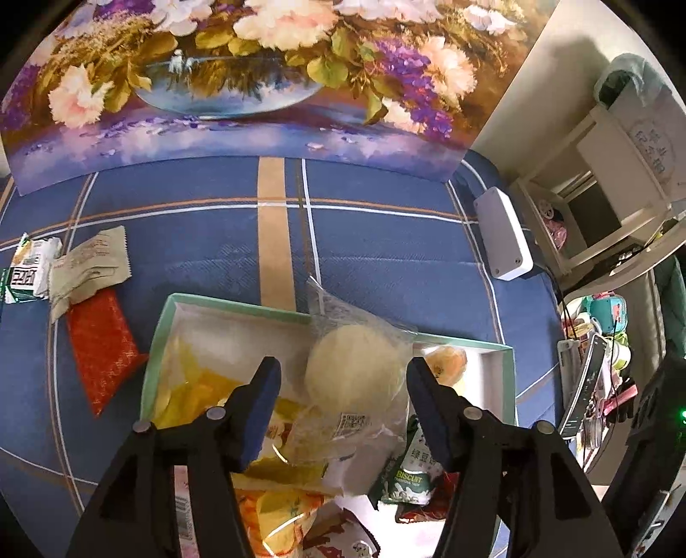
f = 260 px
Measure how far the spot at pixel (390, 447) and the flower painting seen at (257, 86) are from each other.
About 32cm.
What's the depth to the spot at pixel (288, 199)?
About 23cm.
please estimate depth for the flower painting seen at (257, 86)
The depth is 17cm.
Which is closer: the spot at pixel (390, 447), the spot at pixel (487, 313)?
The spot at pixel (390, 447) is closest.
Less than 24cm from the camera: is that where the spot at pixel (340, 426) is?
Yes.
